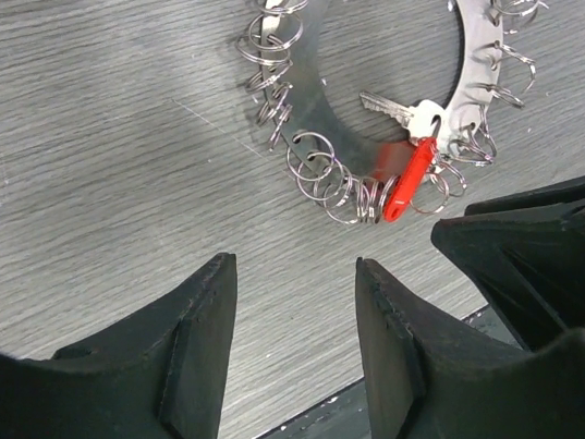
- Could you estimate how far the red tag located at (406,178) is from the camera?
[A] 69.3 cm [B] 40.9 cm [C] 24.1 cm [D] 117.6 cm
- [C]
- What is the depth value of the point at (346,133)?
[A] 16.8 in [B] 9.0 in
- [B]
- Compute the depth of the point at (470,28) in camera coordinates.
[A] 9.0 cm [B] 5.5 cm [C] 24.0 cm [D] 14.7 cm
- [C]
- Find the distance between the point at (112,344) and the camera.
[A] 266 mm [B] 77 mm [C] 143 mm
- [B]
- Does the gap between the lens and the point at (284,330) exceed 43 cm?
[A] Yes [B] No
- [B]
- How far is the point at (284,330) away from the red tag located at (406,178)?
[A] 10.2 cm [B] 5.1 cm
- [A]
